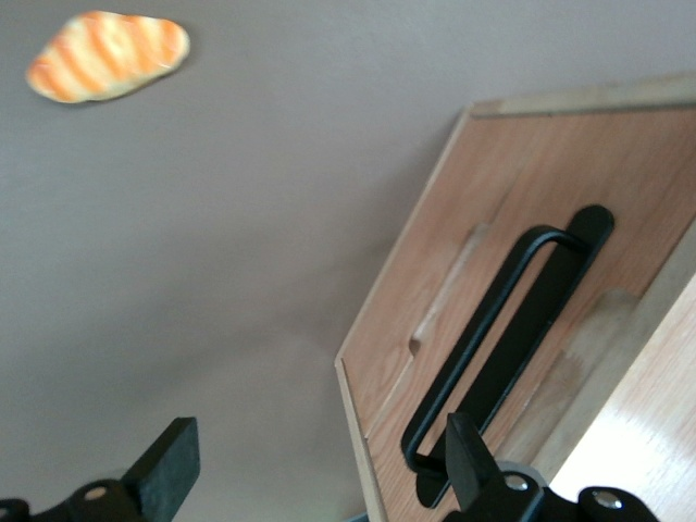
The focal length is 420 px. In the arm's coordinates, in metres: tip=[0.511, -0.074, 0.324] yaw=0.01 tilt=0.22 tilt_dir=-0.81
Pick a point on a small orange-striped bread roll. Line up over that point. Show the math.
Small orange-striped bread roll: pixel (102, 54)
Going straight down, the gripper lands at: (293, 223)
Offset right in the picture ≈ -0.155 m
Offset up in the picture ≈ 0.161 m
Picture right, in the arm's axes = (cos(yaw), sin(yaw)) = (cos(0.01), sin(0.01)) = (1.000, 0.010)
Picture up, in the arm's axes = (-sin(yaw), cos(yaw)) = (-0.010, 1.000)
Move = offset right * picture right + offset up * picture up = -0.155 * (1.000, 0.010) + 0.161 * (-0.010, 1.000) = (-0.157, 0.159) m
New position = tip + move = (0.511, -0.074) + (-0.157, 0.159) = (0.354, 0.085) m
Distance to move = sqrt((-0.157)^2 + 0.159^2) = 0.223 m
Lined up already (within 0.02 m)? 0.223 >= 0.02, so no
